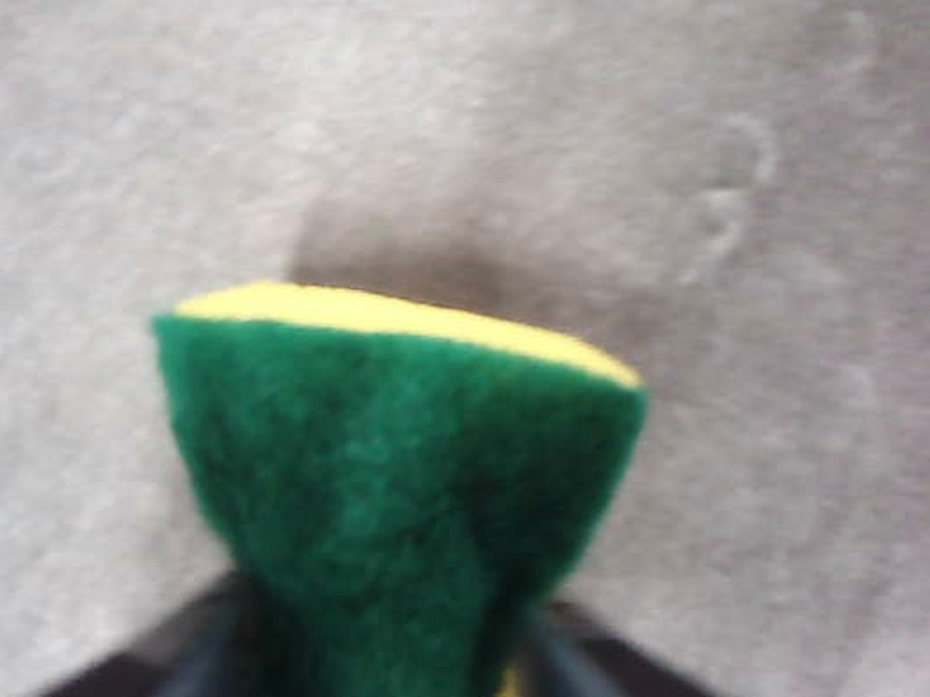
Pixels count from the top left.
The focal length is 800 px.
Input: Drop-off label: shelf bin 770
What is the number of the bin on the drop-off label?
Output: The bin number on the label is 770.
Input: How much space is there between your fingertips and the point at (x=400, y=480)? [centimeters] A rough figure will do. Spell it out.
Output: three centimetres
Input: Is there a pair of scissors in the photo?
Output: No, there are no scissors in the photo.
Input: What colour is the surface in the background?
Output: The surface in the background is a pale grey.
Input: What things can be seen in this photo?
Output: A two-layered sponge is held between two dark gripper fingers above a pale, textured surface.
